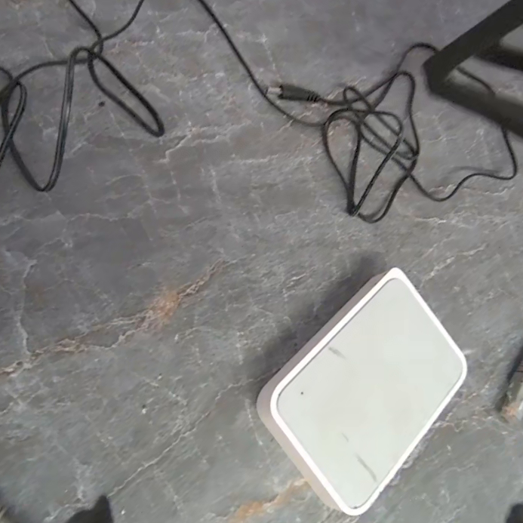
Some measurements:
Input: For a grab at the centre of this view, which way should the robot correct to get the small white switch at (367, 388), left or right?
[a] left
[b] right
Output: b
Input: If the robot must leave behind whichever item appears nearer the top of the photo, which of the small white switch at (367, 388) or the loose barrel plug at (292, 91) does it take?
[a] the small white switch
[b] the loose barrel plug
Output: a
